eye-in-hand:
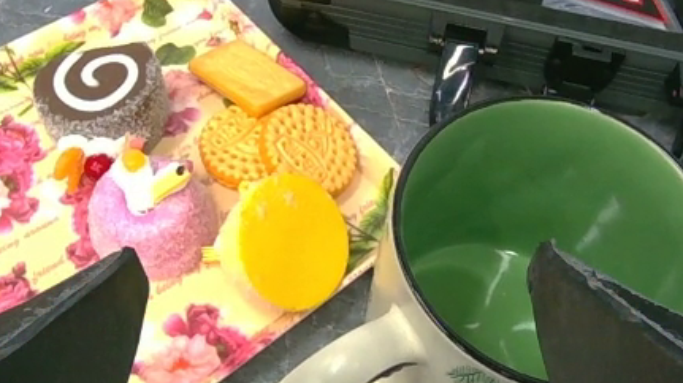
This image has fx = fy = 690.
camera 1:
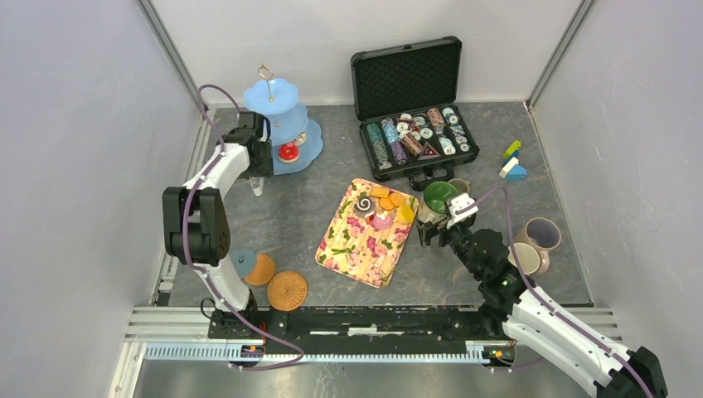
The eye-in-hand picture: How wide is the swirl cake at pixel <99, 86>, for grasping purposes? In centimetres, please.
Around 5.9cm
